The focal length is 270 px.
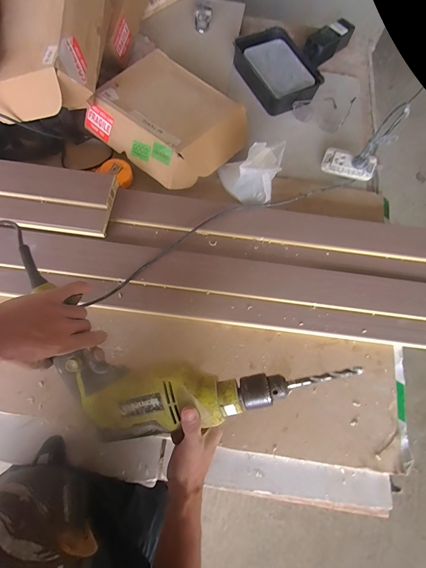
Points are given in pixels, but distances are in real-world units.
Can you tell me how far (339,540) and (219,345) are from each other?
1279mm

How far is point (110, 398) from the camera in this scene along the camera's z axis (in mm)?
340

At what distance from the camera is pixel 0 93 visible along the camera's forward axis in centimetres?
53.6

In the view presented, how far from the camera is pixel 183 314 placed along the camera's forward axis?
0.497 metres

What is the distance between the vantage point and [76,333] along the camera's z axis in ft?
1.126

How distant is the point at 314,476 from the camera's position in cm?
44.0

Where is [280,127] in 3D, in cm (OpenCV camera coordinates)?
(17.2, -40.0, 70.2)

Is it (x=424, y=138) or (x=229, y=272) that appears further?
(x=424, y=138)

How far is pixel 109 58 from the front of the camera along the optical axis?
648 mm

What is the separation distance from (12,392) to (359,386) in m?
0.591

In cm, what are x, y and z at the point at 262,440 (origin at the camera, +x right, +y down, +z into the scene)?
(8.1, 25.8, 45.1)

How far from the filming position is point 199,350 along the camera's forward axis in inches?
19.15

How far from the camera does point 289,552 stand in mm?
1108

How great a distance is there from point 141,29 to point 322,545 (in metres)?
1.921

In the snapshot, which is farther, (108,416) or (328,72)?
(328,72)

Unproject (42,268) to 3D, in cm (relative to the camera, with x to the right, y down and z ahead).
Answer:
(-30.5, -2.8, 49.0)

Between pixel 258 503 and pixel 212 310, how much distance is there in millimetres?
1127

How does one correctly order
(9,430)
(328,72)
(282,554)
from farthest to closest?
(282,554) > (328,72) > (9,430)

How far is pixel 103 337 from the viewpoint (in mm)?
378

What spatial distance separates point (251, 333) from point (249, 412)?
0.132m

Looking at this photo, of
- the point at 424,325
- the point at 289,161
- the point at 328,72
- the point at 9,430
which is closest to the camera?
the point at 9,430

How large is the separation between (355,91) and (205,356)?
799 millimetres

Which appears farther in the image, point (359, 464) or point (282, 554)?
point (282, 554)
